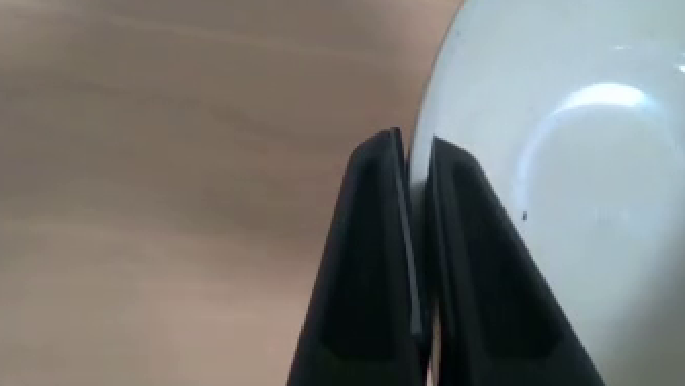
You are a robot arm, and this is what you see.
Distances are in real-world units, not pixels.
Tell me how far it is between the spot at pixel (x=111, y=251) and the spot at pixel (x=39, y=132). A rough figure will do.
5 cm
Tell me: the spot at pixel (x=247, y=173) or the spot at pixel (x=99, y=356), which is nearer the camera?
the spot at pixel (x=99, y=356)
Camera-to-spot at pixel (x=39, y=132) range? A rough figure will do.
22 cm
Tell me the distance between the camera and the spot at pixel (x=107, y=341). A rough figure will do.
20 cm
The spot at pixel (x=111, y=251): less than 40 cm from camera? (Y/N)
Y
Camera-to-spot at pixel (x=628, y=171) range? A rough figure will do.
18 cm
